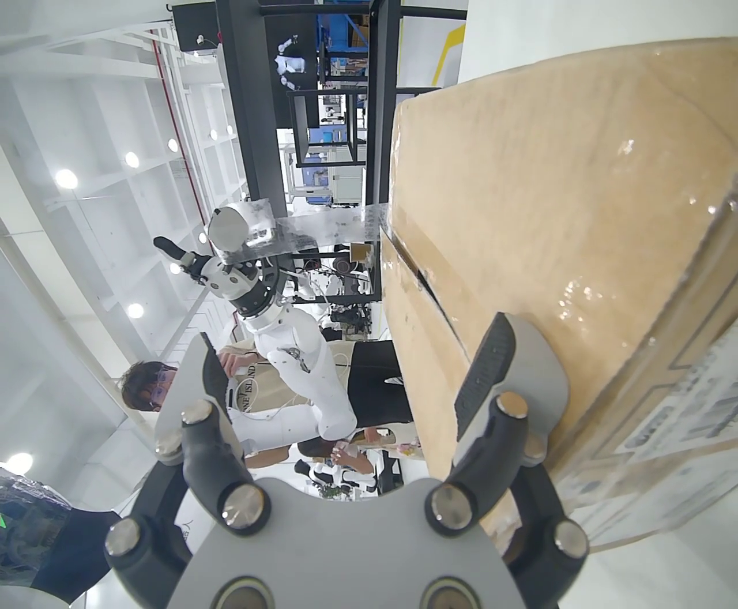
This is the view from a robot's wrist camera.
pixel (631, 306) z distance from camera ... 64 millimeters
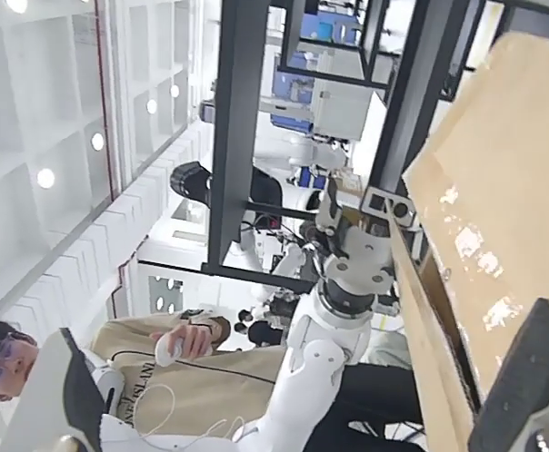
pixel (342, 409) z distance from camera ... 1001 millimeters
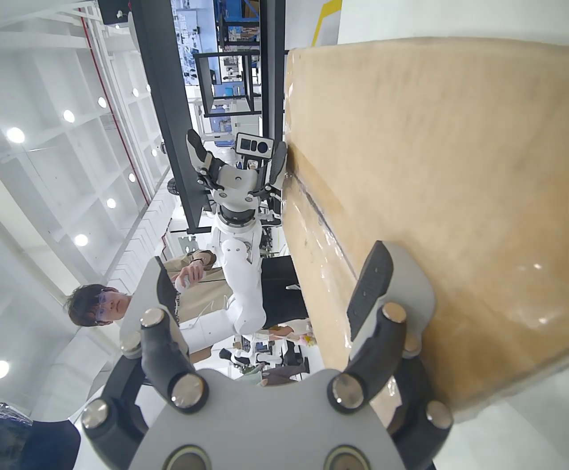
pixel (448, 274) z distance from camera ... 85 millimeters
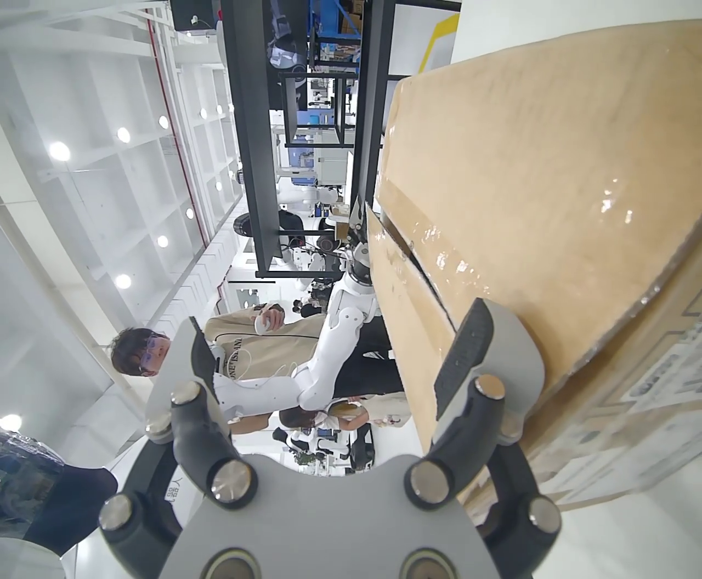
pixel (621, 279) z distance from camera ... 63 millimeters
